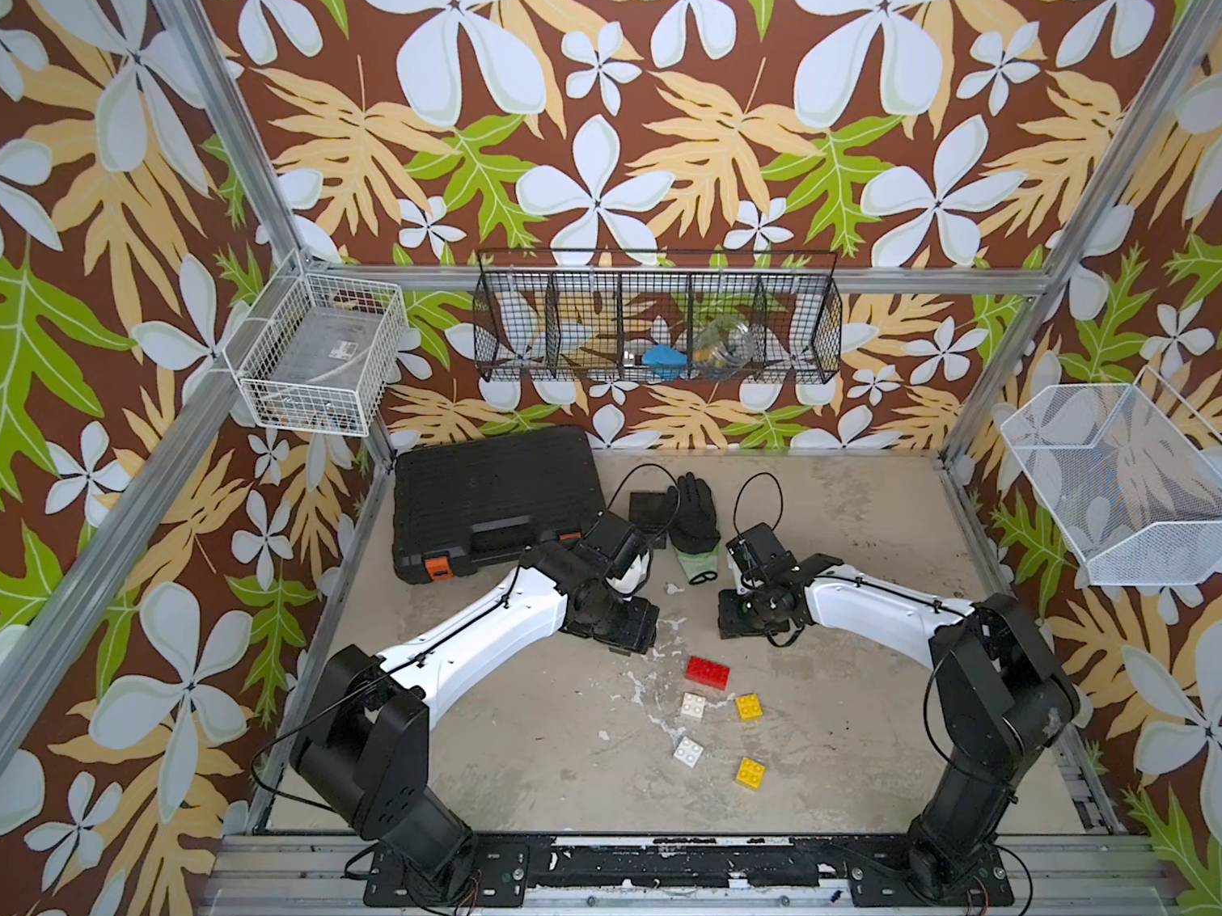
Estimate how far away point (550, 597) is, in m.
0.570
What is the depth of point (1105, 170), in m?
0.826
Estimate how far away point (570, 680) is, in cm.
92.3
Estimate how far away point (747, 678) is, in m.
0.928
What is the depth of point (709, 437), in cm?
124.1
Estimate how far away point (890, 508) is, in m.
1.141
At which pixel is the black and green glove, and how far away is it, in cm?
(690, 498), 113.2 cm
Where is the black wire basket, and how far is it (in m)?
(565, 315), 0.988 m
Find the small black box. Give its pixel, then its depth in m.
(644, 512), 1.061 m
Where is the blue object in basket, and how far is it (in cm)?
(664, 361), 95.5 cm
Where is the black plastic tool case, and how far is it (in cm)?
(460, 506), 107.1 cm
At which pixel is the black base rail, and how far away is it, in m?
(879, 872), 0.755 m
